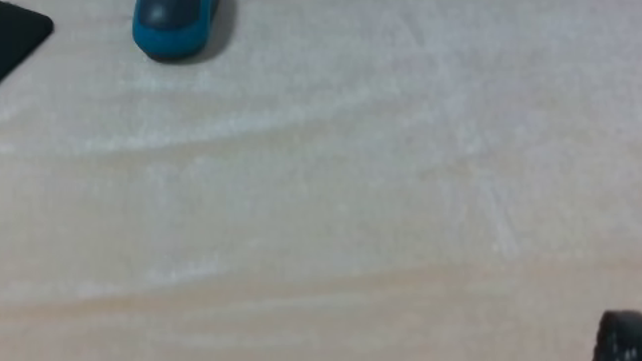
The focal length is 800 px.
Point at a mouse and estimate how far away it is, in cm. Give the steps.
Location: (174, 10)
Edges: (137, 1), (212, 22)
Apparent span = √((212 − 137)² + (22 − 1)²) = 78 px
Real span ≈ 5.3 cm
Distance from the camera = focal length × real span ÷ apparent span = 800 × 5.3 ÷ 78 = 54.4 cm
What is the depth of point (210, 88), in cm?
54.3
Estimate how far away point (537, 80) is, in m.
0.52
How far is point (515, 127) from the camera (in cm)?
49.4
